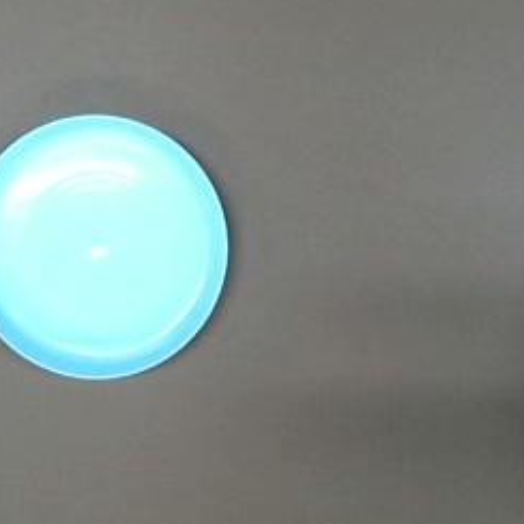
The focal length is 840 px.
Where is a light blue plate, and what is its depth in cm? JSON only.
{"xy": [97, 233], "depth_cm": 59.5}
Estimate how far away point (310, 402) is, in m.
0.61
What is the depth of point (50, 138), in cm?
58.5
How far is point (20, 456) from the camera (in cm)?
61.4
